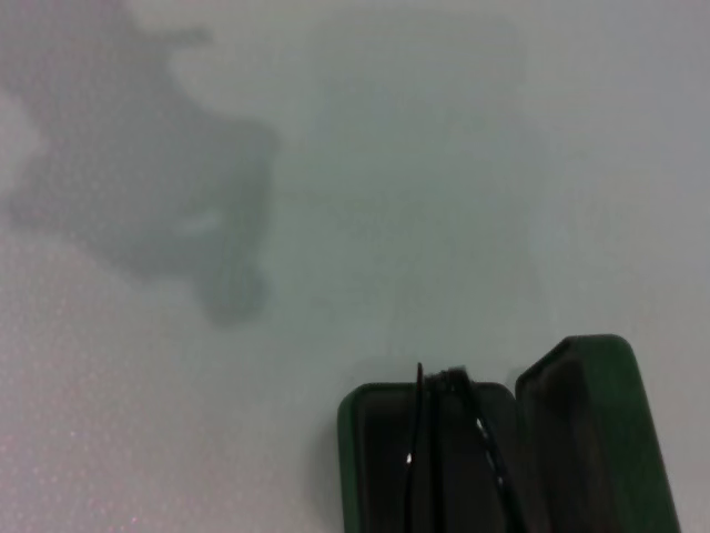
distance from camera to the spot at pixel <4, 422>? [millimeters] 195 mm.
